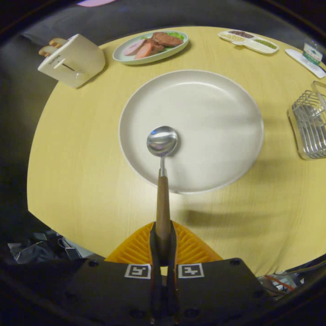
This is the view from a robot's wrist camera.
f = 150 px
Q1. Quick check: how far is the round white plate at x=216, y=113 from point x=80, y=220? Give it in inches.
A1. That's roughly 13.3 inches.

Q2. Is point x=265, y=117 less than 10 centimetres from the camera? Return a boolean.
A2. False

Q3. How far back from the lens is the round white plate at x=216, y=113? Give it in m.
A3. That's 0.208 metres.

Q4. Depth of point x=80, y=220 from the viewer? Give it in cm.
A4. It's 24.9 centimetres away.

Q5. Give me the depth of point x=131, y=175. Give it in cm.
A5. Around 23.4 centimetres.

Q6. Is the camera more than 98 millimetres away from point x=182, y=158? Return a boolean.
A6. True

